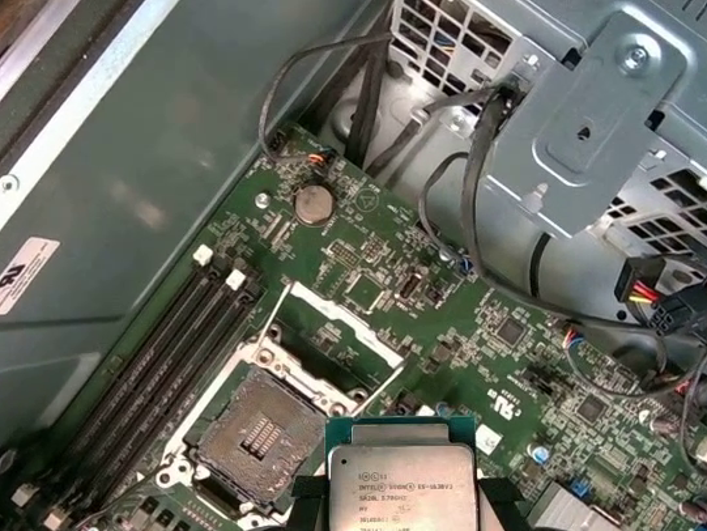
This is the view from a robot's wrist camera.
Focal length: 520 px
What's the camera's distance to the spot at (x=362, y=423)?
Roughly 15.1 centimeters from the viewpoint.

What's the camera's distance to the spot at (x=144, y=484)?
Roughly 26.5 centimeters from the viewpoint.

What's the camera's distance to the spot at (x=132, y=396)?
Roughly 26.8 centimeters from the viewpoint.

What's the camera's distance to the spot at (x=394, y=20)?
Roughly 25.2 centimeters from the viewpoint.

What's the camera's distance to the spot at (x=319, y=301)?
Roughly 27.1 centimeters from the viewpoint.

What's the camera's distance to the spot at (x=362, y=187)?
Roughly 27.6 centimeters from the viewpoint.

